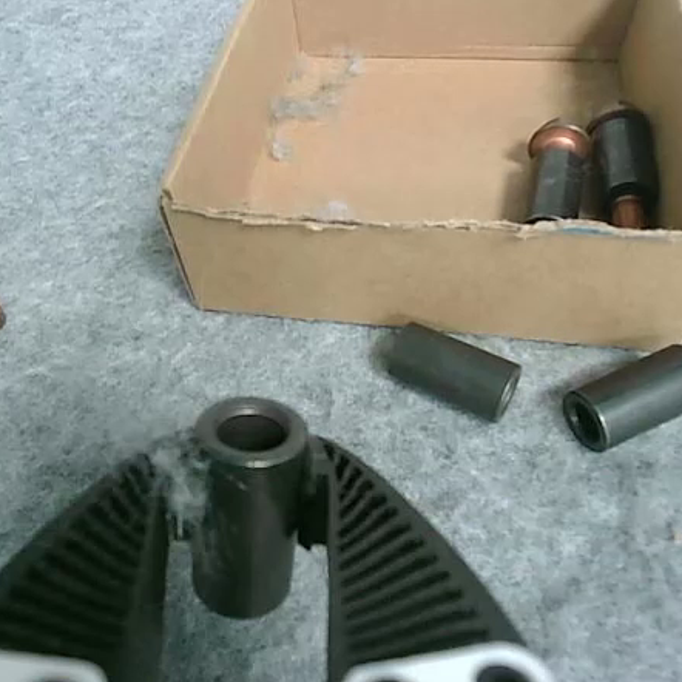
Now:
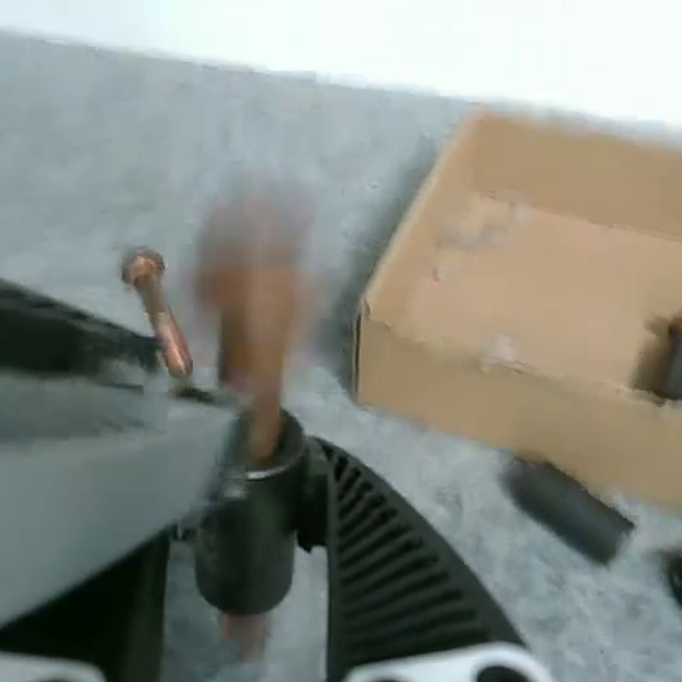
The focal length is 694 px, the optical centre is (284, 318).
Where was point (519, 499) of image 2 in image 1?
[392, 373]
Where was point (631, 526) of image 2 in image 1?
[517, 370]
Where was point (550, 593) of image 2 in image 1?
[439, 467]
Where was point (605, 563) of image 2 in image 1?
[495, 420]
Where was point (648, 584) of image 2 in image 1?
[544, 428]
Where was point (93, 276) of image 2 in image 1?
out of view
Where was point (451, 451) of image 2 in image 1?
[313, 339]
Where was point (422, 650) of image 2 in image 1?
on the gripper
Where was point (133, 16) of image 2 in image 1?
out of view
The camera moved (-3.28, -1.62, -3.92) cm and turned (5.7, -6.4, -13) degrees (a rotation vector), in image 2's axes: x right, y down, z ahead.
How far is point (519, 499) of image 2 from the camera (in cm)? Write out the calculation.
In image 1: (392, 373)
Lens distortion: small
Without the rotation = (392, 373) rotated by (-5.7, 6.4, 13) degrees = (451, 478)
Disparity in x = 451 − 519 = -68 px
Pixels from centre = 451 − 284 = 167 px
Depth = (focal length × move right − pixels from centre × move ahead) / disparity = (694 × (-3.28) − 167 × (-3.92)) / (-68) = (-2276.32 − (-654.64)) / (-68) = -1621.68 / (-68) = 23.8 cm
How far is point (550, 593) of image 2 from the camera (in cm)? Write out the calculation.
In image 1: (439, 467)
Lens distortion: small
Without the rotation = (439, 467) rotated by (-5.7, 6.4, 13) degrees = (480, 589)
Disparity in x = 480 − 550 = -70 px
Pixels from centre = 480 − 284 = 196 px
Depth = (focal length × move right − pixels from centre × move ahead) / disparity = (694 × (-3.28) − 196 × (-3.92)) / (-70) = (-2276.32 − (-768.32)) / (-70) = -1508 / (-70) = 21.5 cm
